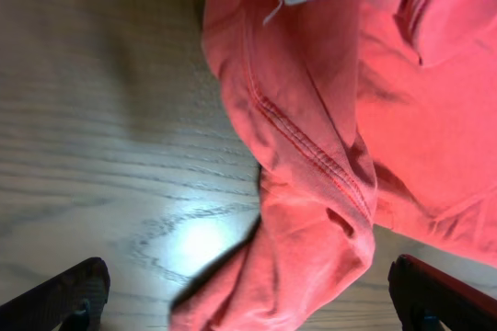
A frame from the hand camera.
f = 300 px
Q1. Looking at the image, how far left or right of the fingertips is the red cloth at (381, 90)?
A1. 8.4 centimeters to the right

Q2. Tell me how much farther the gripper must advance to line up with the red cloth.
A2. around 11.9 centimeters

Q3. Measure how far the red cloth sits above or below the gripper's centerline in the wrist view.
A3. 3.3 centimeters up

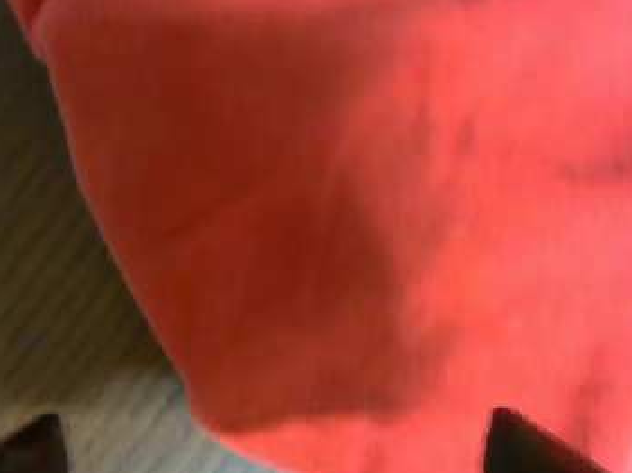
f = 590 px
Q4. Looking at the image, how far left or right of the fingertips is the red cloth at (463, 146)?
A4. 4.0 centimeters to the right

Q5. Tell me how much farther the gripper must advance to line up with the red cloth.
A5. around 4.9 centimeters

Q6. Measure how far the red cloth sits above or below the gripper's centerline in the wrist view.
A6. 3.9 centimeters up

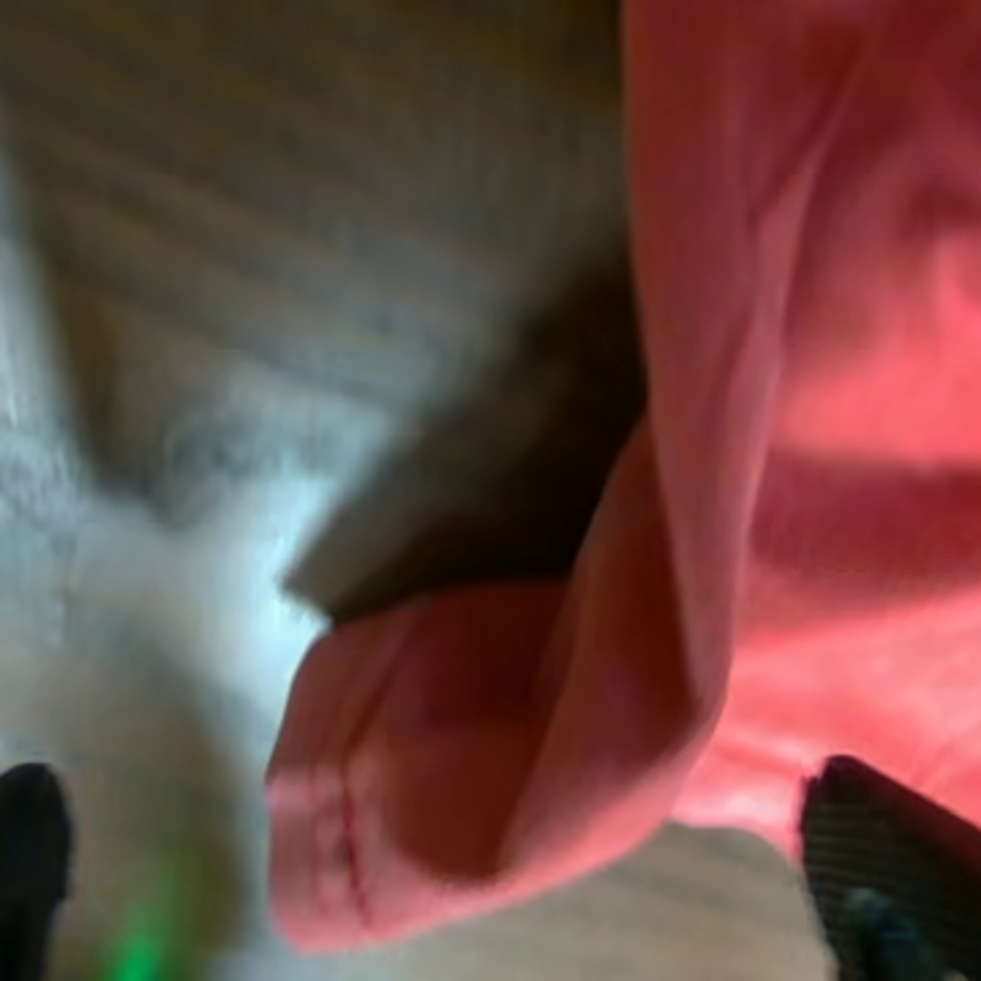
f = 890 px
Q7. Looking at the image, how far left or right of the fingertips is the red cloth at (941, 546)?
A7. 7.7 centimeters to the right

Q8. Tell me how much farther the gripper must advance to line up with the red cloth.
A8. around 4.6 centimeters

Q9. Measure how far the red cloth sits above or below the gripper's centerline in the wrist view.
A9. 0.6 centimeters up

